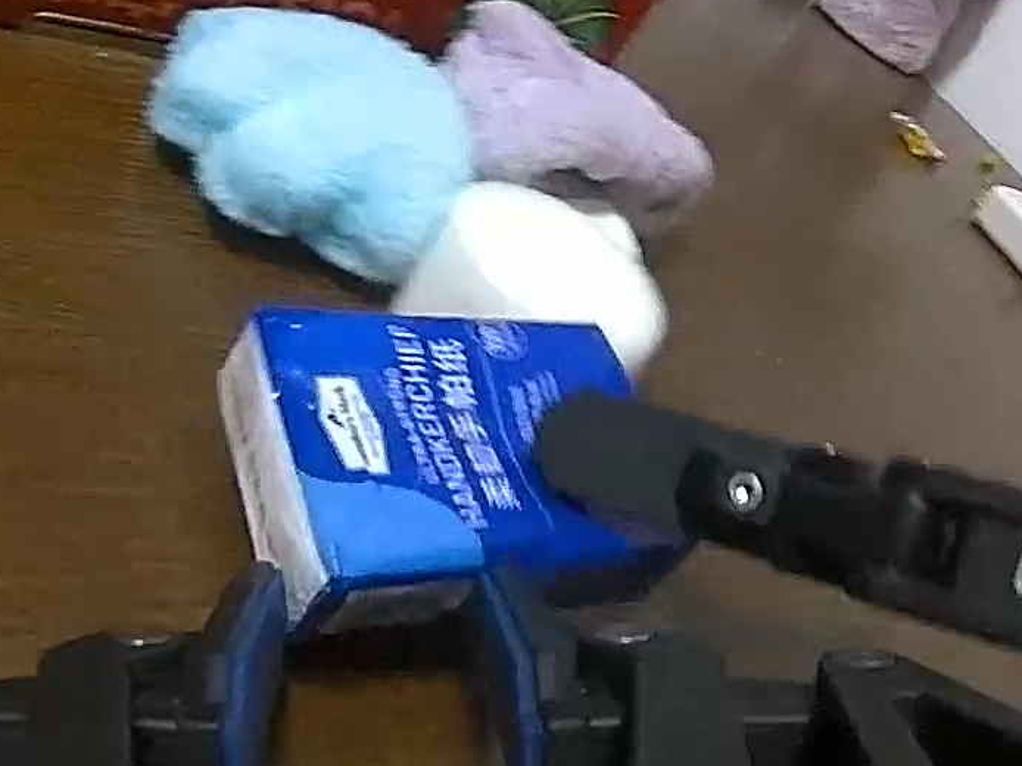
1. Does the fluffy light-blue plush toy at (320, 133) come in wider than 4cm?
yes
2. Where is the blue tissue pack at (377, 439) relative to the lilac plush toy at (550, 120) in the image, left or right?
left
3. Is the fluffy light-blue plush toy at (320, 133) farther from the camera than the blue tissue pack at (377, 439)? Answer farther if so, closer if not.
farther
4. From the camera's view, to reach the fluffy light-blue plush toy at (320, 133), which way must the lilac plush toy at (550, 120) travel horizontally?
left
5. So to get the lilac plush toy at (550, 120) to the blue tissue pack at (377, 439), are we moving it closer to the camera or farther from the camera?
closer
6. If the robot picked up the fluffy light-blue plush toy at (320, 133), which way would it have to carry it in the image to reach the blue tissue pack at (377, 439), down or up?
down
